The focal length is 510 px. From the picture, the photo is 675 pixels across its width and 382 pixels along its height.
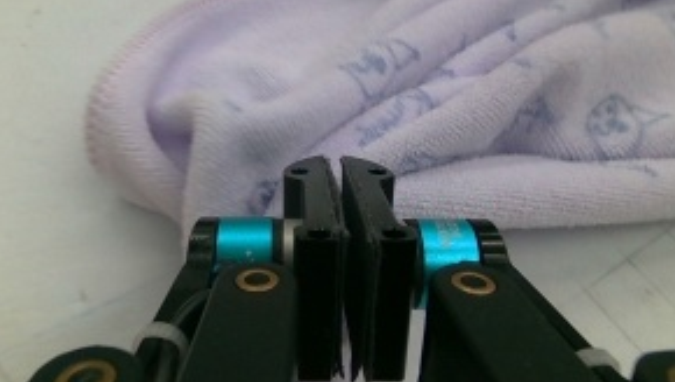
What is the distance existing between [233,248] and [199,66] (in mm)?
95

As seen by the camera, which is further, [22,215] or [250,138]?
[22,215]

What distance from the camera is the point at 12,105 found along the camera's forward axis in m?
0.14

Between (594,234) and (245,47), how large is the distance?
0.413ft

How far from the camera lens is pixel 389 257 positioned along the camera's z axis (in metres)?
0.07

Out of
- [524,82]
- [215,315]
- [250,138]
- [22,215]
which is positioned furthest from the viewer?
[524,82]

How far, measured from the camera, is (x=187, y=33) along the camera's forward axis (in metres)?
0.15

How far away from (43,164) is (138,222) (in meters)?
0.04

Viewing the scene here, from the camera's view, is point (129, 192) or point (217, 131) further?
point (129, 192)

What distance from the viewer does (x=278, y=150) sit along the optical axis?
0.11 m

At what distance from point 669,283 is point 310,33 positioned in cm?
13.7

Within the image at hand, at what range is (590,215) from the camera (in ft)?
0.50

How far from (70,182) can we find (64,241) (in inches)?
0.72

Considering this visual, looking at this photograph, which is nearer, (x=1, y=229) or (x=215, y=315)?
(x=215, y=315)

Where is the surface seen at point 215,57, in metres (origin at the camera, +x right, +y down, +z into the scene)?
(-0.041, -0.045, 0.164)

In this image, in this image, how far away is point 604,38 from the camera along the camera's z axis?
171 mm

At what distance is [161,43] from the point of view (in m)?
0.14

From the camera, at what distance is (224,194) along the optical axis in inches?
4.00

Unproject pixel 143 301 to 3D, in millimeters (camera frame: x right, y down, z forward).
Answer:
(-48, 27, 121)

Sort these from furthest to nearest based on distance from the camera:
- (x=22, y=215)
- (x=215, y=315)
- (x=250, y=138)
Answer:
(x=22, y=215) → (x=250, y=138) → (x=215, y=315)

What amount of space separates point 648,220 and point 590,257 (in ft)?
0.08

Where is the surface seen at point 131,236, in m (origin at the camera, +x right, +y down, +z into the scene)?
(-0.055, 0.012, 0.129)

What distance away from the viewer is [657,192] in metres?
0.16
